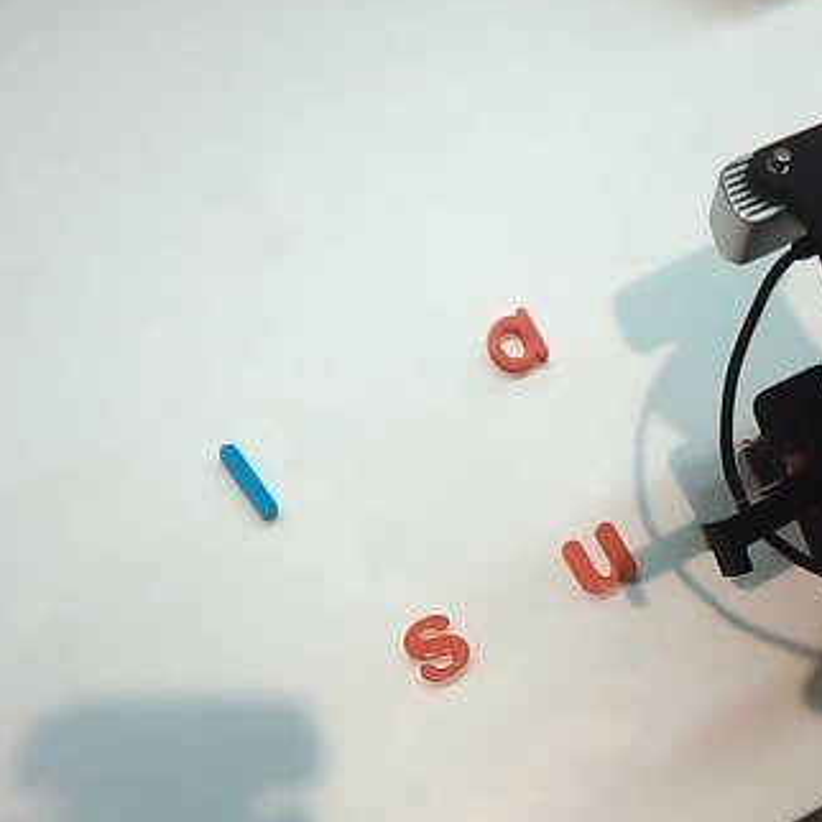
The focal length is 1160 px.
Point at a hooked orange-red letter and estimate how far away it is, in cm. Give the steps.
Location: (442, 649)
Edges: (419, 619), (454, 675)
Size in pixels = sqrt((454 - 419)^2 + (675 - 619)^2) = 66 px
Actual size ≈ 2.4 cm
Distance from the camera = focal length * actual size / size in pixels = 1160 * 2.4 / 66 = 42.2 cm
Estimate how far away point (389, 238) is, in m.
0.46
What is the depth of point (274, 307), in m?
0.44
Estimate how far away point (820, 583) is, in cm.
45.0
